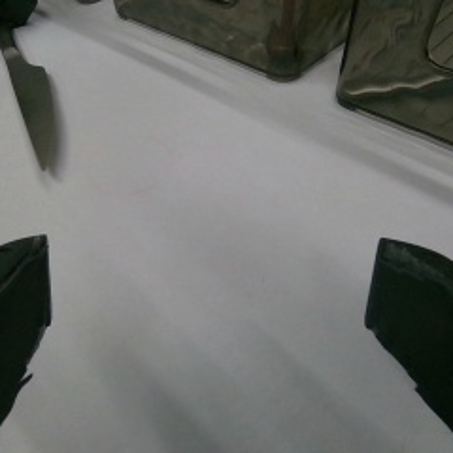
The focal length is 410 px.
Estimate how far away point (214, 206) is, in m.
0.16
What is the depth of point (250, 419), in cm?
11.3
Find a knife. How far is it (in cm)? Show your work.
Position in the image: (27, 74)
Edge pixels: (14, 91), (47, 80)
Apparent span = √((47 − 14)² + (91 − 80)²) = 35 px
Actual span ≈ 2.0 cm
Distance = focal length × actual span ÷ apparent span = 410 × 2.0 ÷ 35 = 23.4 cm
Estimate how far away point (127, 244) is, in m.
0.16
